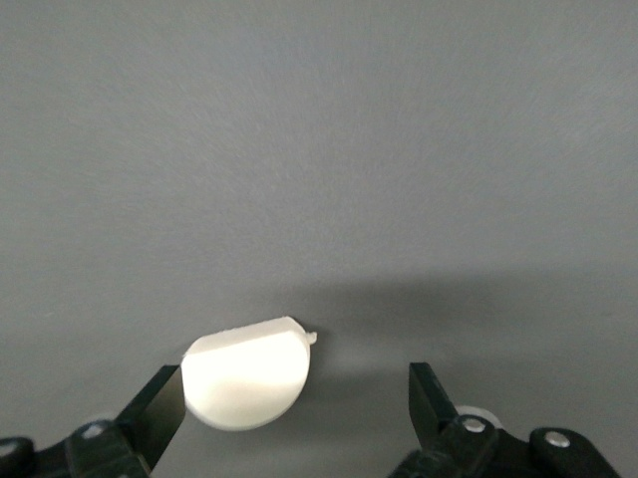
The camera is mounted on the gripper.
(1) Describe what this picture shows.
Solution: A smooth, off-white rounded object with a flat edge and a small nub sits on a plain grey surface, near the two black fingers of a gripper.
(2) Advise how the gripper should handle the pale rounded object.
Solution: Grip its sides gently.
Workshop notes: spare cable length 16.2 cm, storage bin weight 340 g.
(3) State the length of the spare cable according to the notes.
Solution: The spare cable is 16.2 cm long.
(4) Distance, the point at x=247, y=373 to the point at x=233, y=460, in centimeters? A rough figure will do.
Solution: approx. 8 cm
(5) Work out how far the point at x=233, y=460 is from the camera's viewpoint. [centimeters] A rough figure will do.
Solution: approx. 22 cm
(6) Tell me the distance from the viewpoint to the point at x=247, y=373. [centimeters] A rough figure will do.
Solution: approx. 18 cm
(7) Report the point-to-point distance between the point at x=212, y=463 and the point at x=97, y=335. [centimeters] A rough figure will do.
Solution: approx. 10 cm
